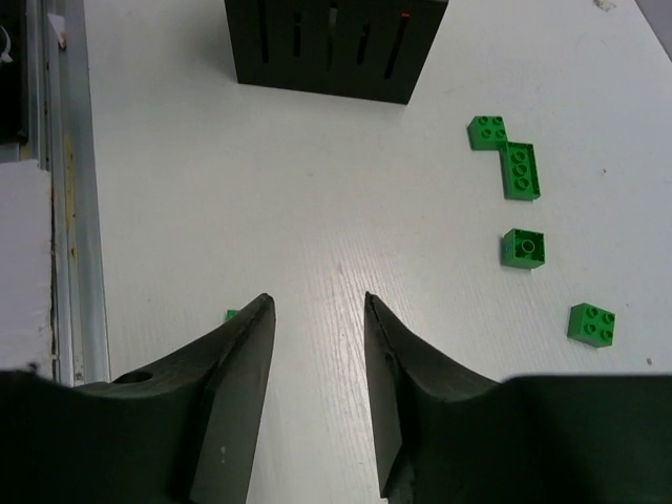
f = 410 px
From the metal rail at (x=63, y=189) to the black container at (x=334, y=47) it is 293 mm.
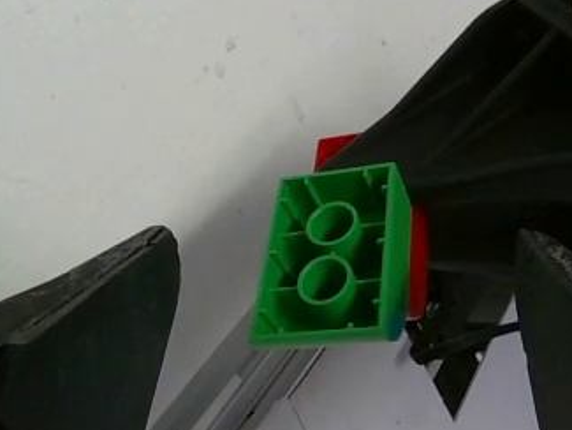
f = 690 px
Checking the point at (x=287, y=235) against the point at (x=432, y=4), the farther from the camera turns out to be the point at (x=432, y=4).
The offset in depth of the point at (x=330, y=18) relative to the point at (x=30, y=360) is 305 mm.
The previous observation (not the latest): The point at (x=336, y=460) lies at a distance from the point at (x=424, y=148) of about 318 mm.
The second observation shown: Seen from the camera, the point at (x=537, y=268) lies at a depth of 123 mm.
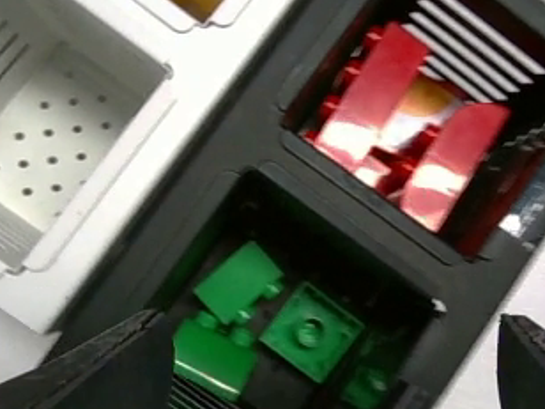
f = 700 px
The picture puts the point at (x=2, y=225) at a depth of 262 mm.
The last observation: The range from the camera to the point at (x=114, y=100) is 321 mm.
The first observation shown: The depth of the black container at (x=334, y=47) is 389 mm.
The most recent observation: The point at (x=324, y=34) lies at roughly 218 mm from the camera.
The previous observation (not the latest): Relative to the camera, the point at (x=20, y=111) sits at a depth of 276 mm.
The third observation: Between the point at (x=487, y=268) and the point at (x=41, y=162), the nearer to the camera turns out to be the point at (x=487, y=268).
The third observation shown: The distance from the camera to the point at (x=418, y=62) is 262 mm.
